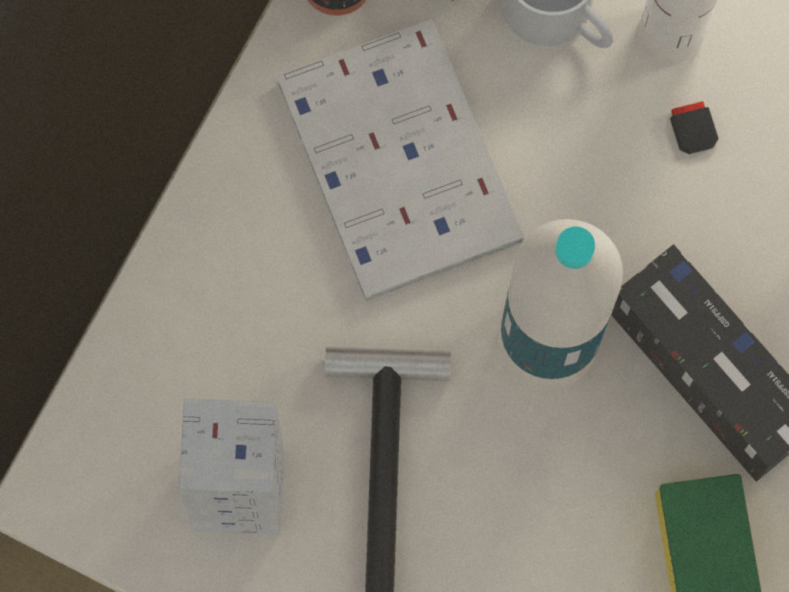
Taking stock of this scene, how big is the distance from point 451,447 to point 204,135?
0.364 meters

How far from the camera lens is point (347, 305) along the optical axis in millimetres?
2295

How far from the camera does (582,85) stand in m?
2.351

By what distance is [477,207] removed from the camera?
2303 mm

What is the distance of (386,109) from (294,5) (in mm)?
137

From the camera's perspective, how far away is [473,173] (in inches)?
90.98

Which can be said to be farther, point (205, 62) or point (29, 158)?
point (205, 62)

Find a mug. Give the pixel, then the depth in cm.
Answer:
(555, 21), 230.1 cm

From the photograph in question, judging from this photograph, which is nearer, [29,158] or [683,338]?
[683,338]

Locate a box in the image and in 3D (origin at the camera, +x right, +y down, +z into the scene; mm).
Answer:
[709, 358], at (271, 54, 2216)

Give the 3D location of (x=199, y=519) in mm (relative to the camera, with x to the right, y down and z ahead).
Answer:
(-165, 189, 2178)

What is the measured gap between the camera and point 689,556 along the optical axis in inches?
86.64

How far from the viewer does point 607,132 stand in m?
2.340

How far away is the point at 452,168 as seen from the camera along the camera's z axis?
7.585ft

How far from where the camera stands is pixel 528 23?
2319 mm

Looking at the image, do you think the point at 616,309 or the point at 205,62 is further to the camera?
the point at 205,62

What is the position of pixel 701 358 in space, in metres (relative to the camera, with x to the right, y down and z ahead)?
(0.264, 0.053, 2.216)

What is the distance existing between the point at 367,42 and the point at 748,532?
560mm

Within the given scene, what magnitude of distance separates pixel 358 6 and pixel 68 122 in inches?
12.54
